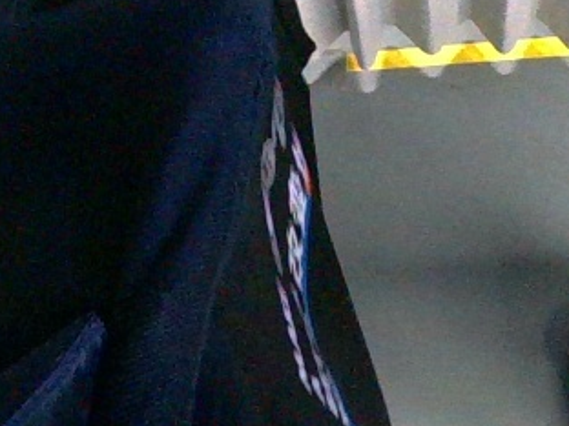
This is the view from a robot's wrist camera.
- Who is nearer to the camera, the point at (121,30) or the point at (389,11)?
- Out of the point at (121,30) and the point at (389,11), closest to the camera is the point at (121,30).
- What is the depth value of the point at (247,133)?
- Measured from the camera, the point at (247,133) is 0.10 m away.
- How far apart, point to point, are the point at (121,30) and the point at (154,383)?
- distance from the point at (121,30) to the point at (154,383) is roughly 0.05 m
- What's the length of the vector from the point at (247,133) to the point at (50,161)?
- The point at (50,161) lies at a distance from the point at (247,133) of about 0.03 m.
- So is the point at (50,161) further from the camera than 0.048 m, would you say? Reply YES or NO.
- YES.
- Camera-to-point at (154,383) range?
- The camera sees the point at (154,383) at a depth of 0.10 m.
